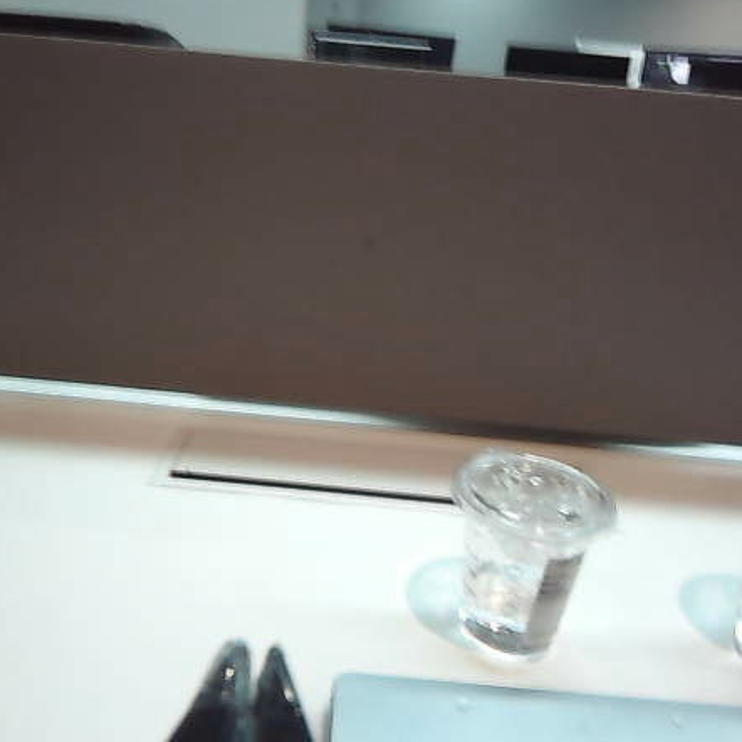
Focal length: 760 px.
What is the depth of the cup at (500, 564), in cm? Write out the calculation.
Physical span ≈ 12.5 cm
Edges: (465, 633), (555, 460)
Span in pixels = √((555 - 465)² + (633 - 460)²) = 195 px
Depth = focal length × physical span / span in pixels = 760 × 12.5 / 195 = 48.7 cm
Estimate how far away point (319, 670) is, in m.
0.455
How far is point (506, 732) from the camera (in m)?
0.396
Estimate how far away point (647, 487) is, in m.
0.705
